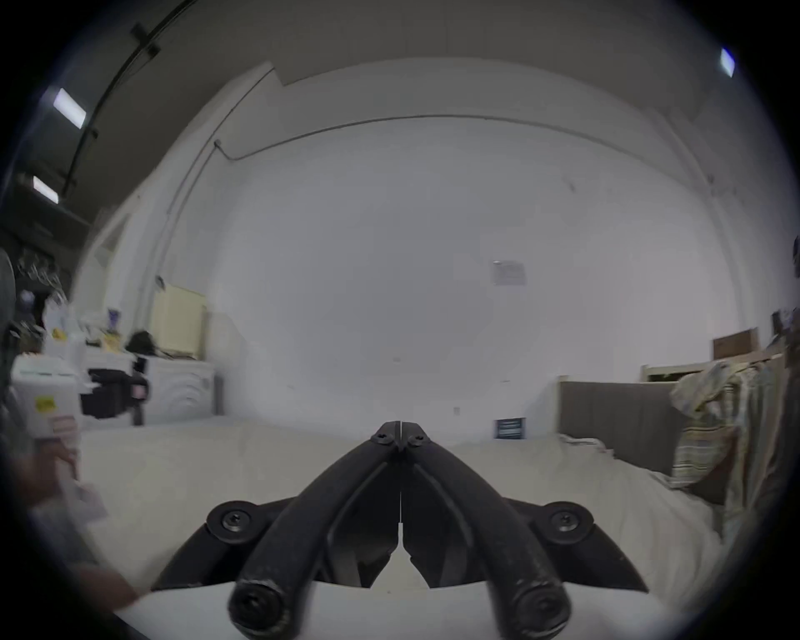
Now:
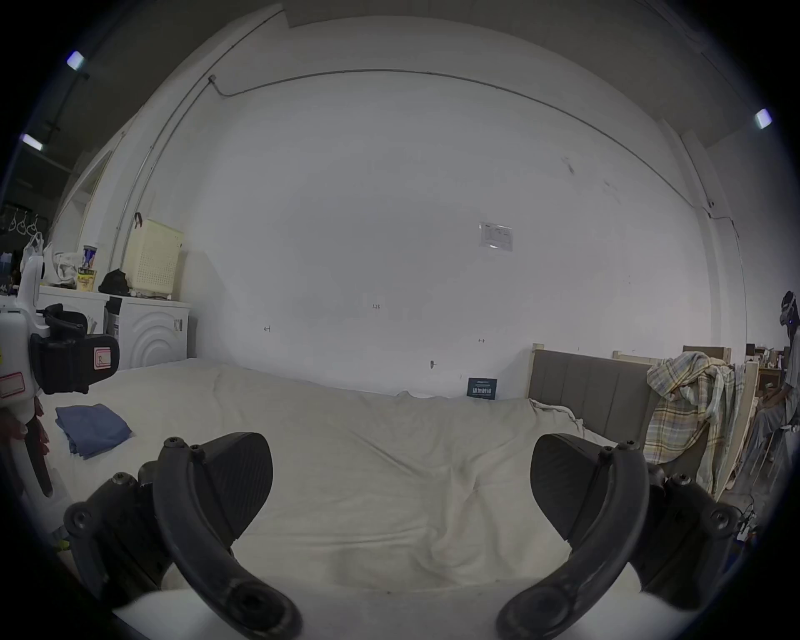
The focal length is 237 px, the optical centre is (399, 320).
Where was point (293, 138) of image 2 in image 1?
[300, 198]
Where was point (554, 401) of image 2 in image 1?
[584, 434]
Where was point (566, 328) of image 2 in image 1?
[589, 354]
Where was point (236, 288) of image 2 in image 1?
[259, 347]
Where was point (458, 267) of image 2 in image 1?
[473, 310]
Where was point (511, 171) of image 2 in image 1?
[512, 203]
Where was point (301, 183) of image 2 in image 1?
[312, 243]
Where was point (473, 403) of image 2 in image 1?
[501, 445]
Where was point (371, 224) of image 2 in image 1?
[383, 278]
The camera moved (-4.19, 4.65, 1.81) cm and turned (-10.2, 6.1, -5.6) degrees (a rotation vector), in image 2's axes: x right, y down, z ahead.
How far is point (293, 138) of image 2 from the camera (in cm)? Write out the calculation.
Match in image 1: (300, 198)
Lens distortion: too large to triangulate
Estimated depth ≈ 133.4 cm
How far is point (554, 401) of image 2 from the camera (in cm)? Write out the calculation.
Match in image 1: (584, 434)
Lens distortion: too large to triangulate
Estimated depth ≈ 90.8 cm
